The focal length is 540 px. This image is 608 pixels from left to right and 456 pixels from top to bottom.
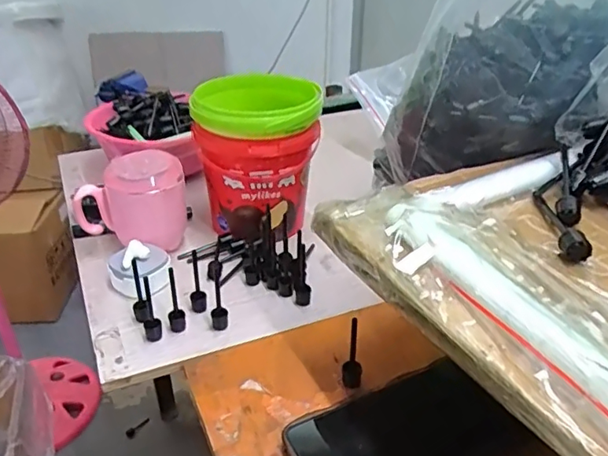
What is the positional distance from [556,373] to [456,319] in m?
0.057

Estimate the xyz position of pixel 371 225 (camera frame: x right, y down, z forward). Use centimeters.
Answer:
(4.5, -0.2, 36.3)

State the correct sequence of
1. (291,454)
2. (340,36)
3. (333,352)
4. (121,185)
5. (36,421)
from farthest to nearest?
(340,36) > (36,421) > (121,185) > (333,352) > (291,454)

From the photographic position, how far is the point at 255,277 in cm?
53.2

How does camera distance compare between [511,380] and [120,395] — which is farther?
[120,395]

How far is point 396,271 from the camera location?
0.324 m

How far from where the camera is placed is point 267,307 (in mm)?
514

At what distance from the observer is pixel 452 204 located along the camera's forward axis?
14.26 inches

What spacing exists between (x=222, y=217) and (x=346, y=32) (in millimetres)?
1396

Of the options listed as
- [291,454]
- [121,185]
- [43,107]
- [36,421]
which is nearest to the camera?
[291,454]

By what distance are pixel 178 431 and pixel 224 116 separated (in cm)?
95.9

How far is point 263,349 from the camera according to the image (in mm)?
456

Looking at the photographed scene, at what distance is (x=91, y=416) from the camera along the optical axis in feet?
4.119

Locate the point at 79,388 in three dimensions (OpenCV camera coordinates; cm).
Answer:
(-54.3, 38.9, 129.0)

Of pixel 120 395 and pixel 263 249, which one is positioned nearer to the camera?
pixel 263 249

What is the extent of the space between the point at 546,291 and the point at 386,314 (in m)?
0.208

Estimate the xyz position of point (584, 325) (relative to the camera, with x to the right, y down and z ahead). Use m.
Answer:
(0.137, 0.048, 0.272)

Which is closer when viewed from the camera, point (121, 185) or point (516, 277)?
point (516, 277)

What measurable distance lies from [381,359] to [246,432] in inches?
4.90

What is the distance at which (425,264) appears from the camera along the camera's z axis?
1.047ft

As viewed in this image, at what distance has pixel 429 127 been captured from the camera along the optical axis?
0.481 metres

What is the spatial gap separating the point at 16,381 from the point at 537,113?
2.524ft

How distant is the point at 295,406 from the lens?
401mm
